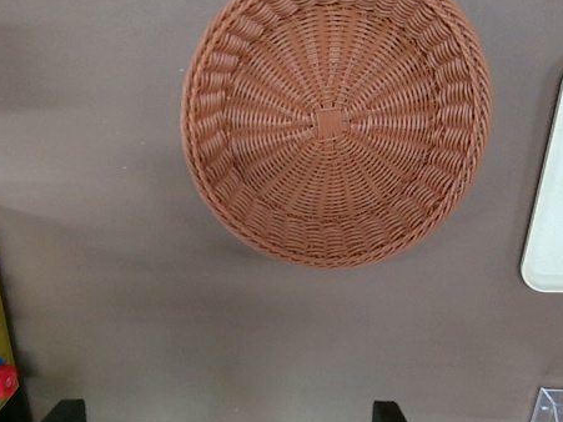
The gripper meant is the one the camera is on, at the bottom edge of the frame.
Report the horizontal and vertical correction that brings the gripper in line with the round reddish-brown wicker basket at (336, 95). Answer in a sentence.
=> Shift it 8.2 centimeters to the right and 15.4 centimeters up.
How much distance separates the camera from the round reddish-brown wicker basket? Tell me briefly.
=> Looks like 48.9 centimeters.
